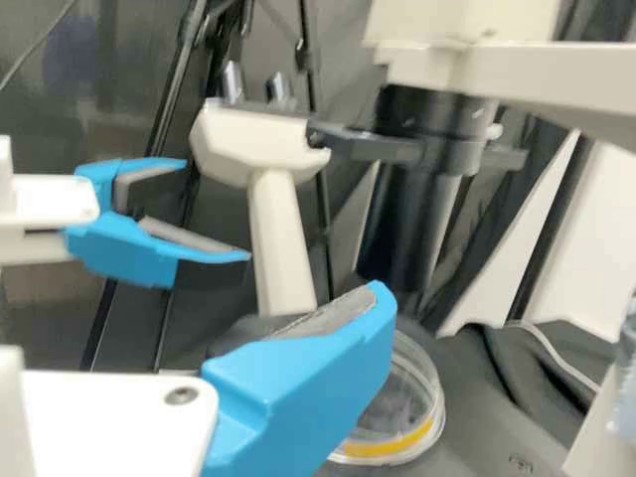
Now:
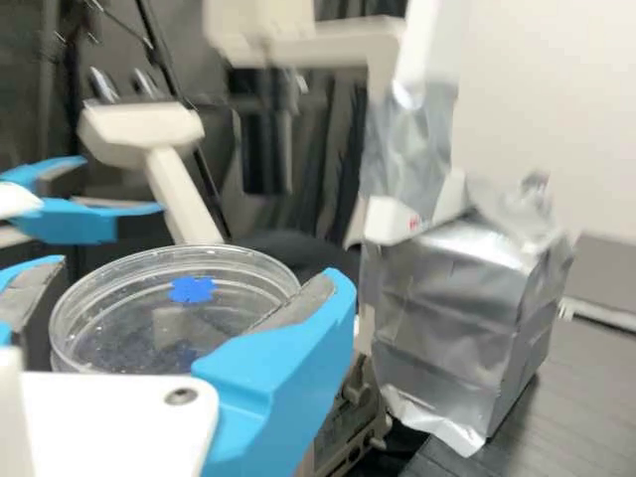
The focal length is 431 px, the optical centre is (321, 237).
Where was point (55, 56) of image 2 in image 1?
[195, 38]
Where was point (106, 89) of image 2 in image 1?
[233, 88]
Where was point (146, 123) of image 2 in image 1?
[266, 137]
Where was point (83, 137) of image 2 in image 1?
[194, 140]
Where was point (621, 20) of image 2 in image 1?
out of view
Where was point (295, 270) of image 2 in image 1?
hidden
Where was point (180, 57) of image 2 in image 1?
[331, 63]
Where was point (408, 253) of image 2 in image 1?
out of view
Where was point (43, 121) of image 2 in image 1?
[165, 110]
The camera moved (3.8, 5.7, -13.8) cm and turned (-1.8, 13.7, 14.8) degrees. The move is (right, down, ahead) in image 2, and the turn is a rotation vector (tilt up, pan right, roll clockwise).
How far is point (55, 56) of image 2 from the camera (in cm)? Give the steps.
In image 1: (195, 38)
Lens distortion: small
Corrected for the turn = (195, 38) rotated by (1.8, -13.7, -14.8) degrees = (12, 54)
Disparity in x = 12 - 55 = -43 px
Pixels from centre = 12 - 321 = -309 px
Depth = (focal length * move right - pixels from centre * move ahead) / disparity = (431 * 3.8 - (-309) * (-13.8)) / (-43) = (1637.8 - 4264.2) / (-43) = -2626.4 / (-43) = 61.1 cm
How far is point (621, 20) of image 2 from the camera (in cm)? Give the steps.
In image 1: out of view, so can't triangulate
Estimated depth: about 82.5 cm
